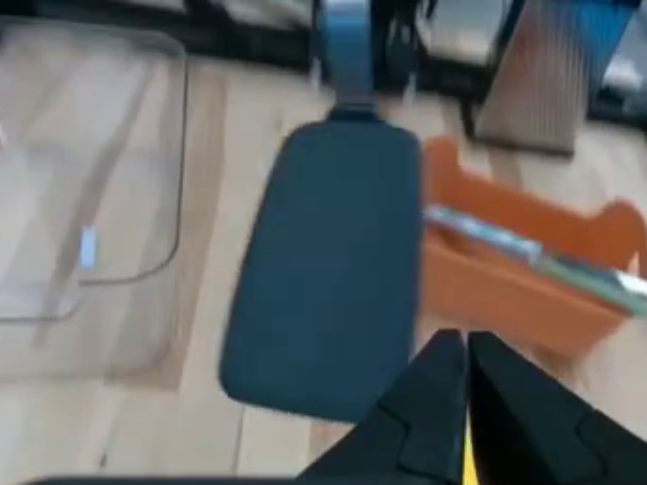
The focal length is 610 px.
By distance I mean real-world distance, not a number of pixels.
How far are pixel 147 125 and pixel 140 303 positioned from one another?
20.9 cm

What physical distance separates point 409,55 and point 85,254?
422 mm

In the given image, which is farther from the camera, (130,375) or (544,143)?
(544,143)

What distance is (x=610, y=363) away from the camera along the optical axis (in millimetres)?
474

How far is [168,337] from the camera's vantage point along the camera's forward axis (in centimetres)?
44.4

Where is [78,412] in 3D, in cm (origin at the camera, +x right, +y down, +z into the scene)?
(-14.9, 10.5, 39.9)

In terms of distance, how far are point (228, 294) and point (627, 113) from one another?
549 mm

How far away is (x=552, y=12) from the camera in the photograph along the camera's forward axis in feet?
1.848

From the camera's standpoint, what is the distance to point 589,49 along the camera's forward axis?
58.4 cm

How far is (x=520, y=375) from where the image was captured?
8.1 centimetres

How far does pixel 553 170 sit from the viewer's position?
0.646m

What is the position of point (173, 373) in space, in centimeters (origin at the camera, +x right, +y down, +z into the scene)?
(-9.8, 8.7, 42.4)

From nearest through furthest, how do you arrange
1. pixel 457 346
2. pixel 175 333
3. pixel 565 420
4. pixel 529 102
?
pixel 565 420
pixel 457 346
pixel 175 333
pixel 529 102

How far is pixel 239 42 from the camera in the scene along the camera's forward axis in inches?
26.95

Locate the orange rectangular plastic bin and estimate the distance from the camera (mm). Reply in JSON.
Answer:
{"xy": [531, 286], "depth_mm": 414}

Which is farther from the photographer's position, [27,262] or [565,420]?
[27,262]

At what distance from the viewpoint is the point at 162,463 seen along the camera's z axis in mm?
382

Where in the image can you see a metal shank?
(348, 27)

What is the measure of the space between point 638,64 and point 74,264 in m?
3.026
